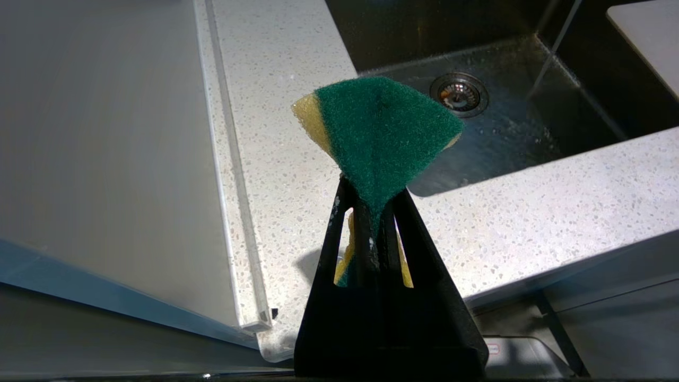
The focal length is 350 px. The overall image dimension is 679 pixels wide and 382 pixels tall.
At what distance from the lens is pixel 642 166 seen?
28.9cm

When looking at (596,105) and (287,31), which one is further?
(596,105)

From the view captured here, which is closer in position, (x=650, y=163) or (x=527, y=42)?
(x=650, y=163)

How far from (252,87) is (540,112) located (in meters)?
0.494

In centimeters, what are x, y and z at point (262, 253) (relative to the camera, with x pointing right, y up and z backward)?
(-5.3, -4.0, -23.7)

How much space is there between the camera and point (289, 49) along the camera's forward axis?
0.328 meters

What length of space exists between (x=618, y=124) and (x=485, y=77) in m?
0.228

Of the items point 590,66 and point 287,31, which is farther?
point 590,66

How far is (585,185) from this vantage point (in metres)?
0.280

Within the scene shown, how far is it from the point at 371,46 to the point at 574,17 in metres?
0.335

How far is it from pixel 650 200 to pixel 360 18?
0.409 meters

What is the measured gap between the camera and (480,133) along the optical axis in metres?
0.542

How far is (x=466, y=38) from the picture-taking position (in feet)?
1.961

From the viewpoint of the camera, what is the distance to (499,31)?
60.5 cm

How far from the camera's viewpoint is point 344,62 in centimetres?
33.1

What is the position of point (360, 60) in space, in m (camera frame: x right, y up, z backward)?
(0.034, 0.220, -0.562)

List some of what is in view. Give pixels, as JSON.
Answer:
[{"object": "green-and-yellow scrub sponge", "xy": [379, 124]}]

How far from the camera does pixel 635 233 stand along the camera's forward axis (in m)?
0.265
